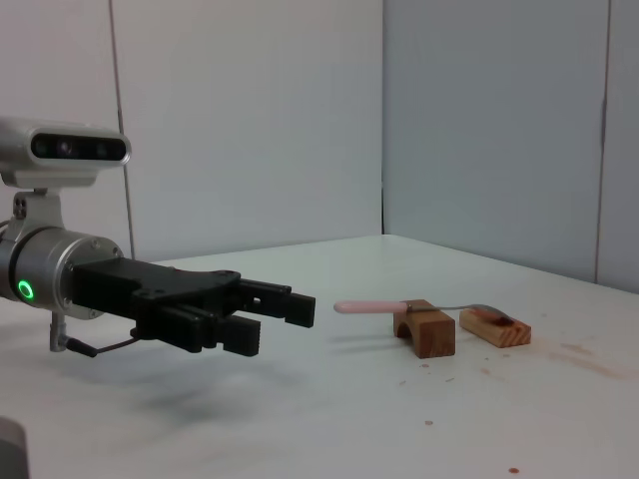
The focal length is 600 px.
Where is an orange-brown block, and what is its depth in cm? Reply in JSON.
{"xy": [431, 329], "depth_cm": 46.2}
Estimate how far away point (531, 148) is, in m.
0.740
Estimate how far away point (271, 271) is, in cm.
76.7
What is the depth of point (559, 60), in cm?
69.3
